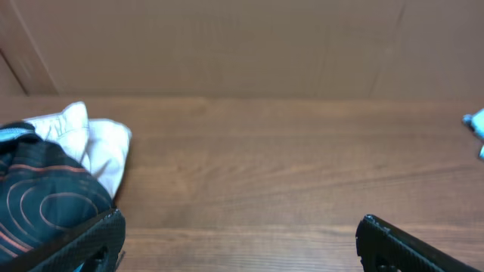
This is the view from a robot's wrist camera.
Q: Should the TCP slide left or right to align with the cloth @ (93, 147)?
A: Going by the photo, left.
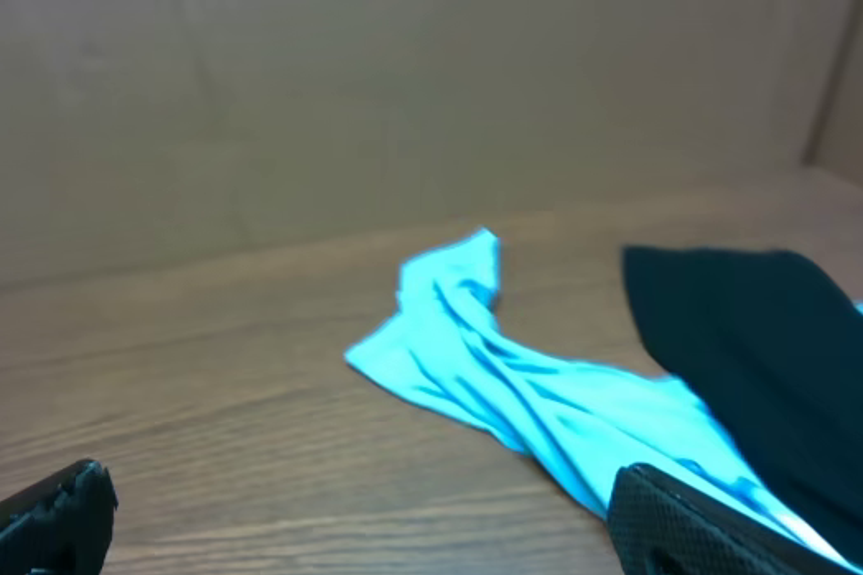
Q: Should the TCP slide left or right to align with the black garment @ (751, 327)?
A: Going by the photo, right.
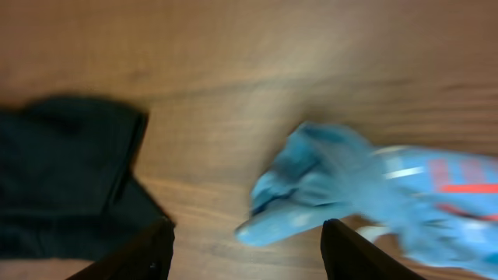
Q: Should the TCP slide left or right to align with the cloth @ (422, 190)?
A: Going by the photo, right.
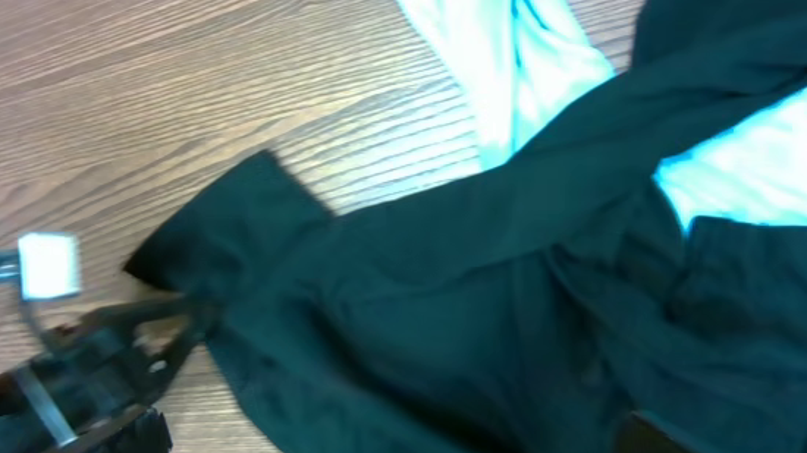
Q: Should the TCP slide left or right to align with the cloth @ (508, 41)?
A: Going by the photo, right.
